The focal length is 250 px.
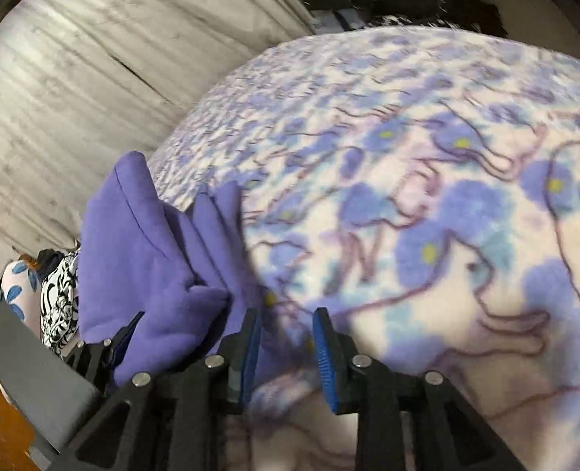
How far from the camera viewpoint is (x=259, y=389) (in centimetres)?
13.3

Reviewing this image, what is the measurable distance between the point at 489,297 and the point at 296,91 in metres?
0.439

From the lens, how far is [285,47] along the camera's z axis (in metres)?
0.691

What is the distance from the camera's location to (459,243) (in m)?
0.108

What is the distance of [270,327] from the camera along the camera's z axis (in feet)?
0.542

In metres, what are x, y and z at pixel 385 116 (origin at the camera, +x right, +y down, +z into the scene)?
(0.096, -0.122, 0.213)

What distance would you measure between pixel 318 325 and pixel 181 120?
1404 millimetres

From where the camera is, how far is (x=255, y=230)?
0.792 ft

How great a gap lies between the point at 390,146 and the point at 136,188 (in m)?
0.255

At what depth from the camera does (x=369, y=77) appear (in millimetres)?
280

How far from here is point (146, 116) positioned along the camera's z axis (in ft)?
3.485

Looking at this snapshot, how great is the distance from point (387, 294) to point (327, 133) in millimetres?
203

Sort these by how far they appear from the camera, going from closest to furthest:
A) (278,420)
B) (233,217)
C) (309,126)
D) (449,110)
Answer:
1. (278,420)
2. (449,110)
3. (233,217)
4. (309,126)

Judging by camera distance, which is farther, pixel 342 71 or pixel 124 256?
pixel 342 71

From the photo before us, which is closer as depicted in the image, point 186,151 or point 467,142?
point 467,142

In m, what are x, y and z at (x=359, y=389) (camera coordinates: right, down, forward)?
(0.023, 0.050, 0.065)

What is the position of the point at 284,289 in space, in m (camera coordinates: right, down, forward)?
(-0.004, 0.040, 0.177)

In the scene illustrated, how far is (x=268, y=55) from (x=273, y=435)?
1.062 metres

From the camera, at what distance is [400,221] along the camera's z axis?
14.6cm

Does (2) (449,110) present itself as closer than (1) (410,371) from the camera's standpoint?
No

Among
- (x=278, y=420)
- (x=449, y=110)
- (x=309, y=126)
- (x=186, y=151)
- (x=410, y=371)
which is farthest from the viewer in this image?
(x=186, y=151)

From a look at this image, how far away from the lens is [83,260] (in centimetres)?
21.8

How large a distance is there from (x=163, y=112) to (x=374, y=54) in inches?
47.46
